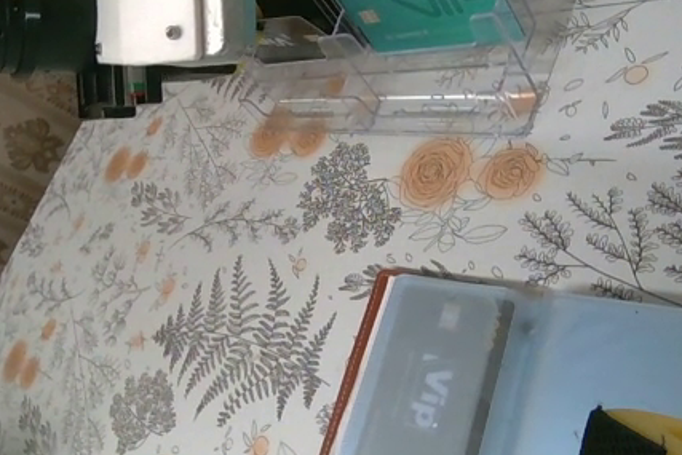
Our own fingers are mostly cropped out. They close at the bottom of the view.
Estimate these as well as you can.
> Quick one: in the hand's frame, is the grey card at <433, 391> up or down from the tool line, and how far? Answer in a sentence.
The up/down move of the end effector in its own frame that lines it up with the grey card at <433, 391> is 102mm down.
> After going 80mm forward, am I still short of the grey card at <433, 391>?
Yes
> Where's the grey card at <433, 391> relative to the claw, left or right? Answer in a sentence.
The grey card at <433, 391> is positioned to the gripper's right.
